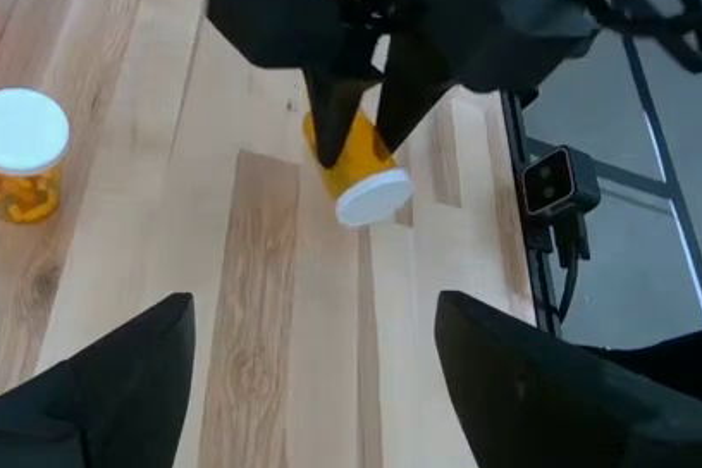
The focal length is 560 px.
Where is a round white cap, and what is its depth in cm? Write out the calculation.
Pixel: (379, 195)
Edge pixels: (337, 218), (410, 182)
Size in pixels = √((410 - 337)² + (218 - 182)²) = 81 px
Physical size ≈ 4.5 cm
Depth = focal length · physical size / size in pixels = 560 · 4.5 / 81 = 31.1 cm
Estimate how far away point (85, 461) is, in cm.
5.9
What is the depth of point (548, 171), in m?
0.426
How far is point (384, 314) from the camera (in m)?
0.358
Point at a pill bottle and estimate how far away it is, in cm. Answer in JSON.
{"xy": [16, 126], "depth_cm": 25.8}
